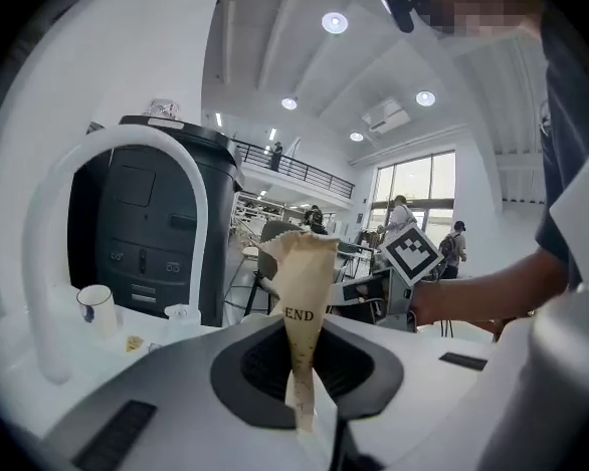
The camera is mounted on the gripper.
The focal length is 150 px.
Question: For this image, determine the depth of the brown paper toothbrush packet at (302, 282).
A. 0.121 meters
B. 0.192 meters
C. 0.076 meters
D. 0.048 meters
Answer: C

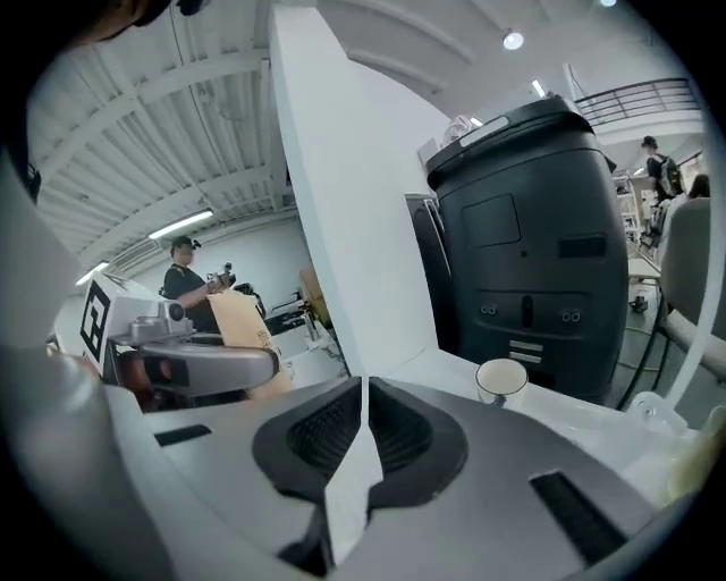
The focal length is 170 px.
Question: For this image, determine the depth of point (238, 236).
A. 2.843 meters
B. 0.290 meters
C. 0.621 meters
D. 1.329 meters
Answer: A

